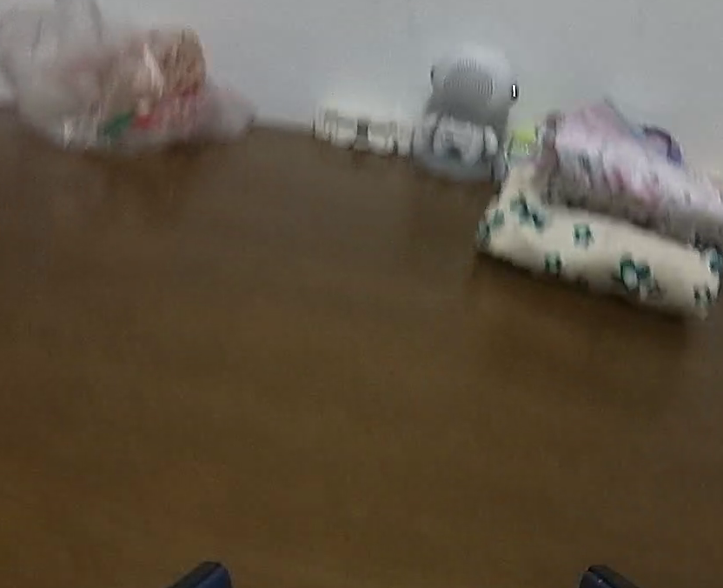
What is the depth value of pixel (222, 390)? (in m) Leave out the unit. 0.278
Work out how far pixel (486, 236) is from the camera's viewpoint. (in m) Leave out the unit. 0.436
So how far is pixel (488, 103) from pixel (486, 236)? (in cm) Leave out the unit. 22.4
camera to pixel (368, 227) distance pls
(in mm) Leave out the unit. 467
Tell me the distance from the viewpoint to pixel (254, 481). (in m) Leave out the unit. 0.232
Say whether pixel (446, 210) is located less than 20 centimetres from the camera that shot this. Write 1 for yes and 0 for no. 0
